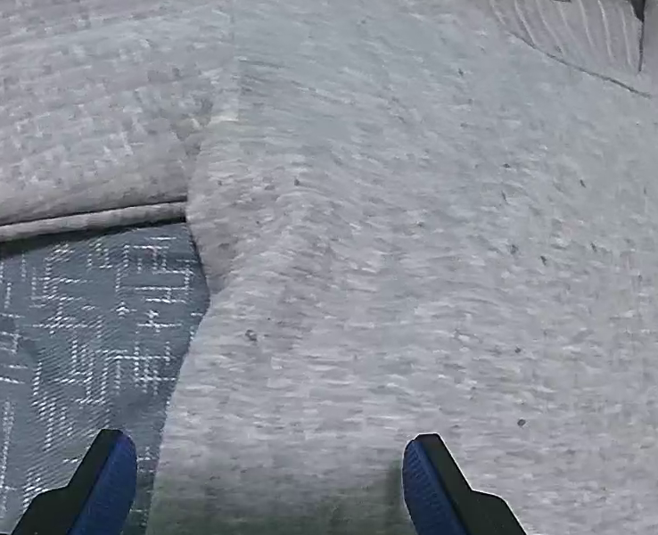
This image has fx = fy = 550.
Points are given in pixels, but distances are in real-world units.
the spot at pixel column 372, row 4 ↔ the spot at pixel column 133, row 277 distance: 19 cm
the spot at pixel column 456, row 235 distance from viewpoint: 19 cm
sensor-to-spot at pixel column 372, row 4 distance: 26 cm
